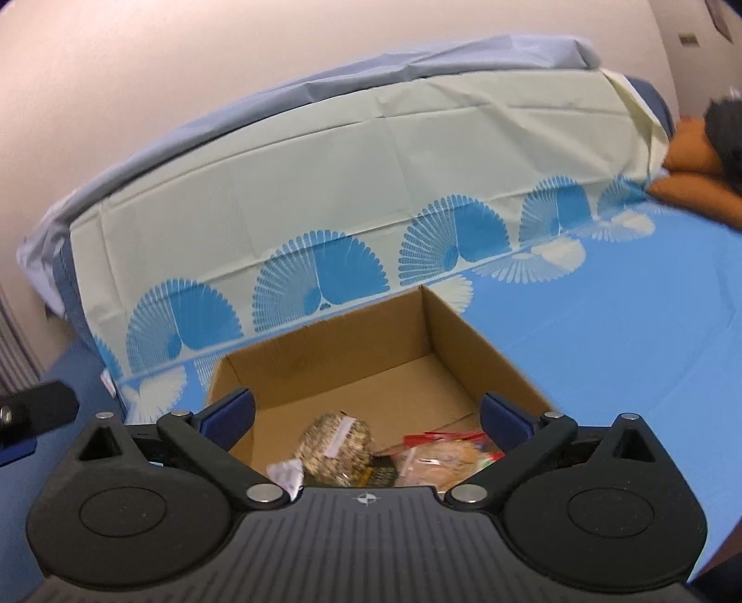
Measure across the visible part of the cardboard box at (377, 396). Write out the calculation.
Real size ≈ 17.0 cm
Edge pixels: (358, 308), (389, 447)
Size in pixels = √((389 − 358)² + (447 − 308)²) = 142 px
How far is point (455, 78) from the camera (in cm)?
64.7
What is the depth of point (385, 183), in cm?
65.9
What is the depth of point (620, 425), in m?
0.072
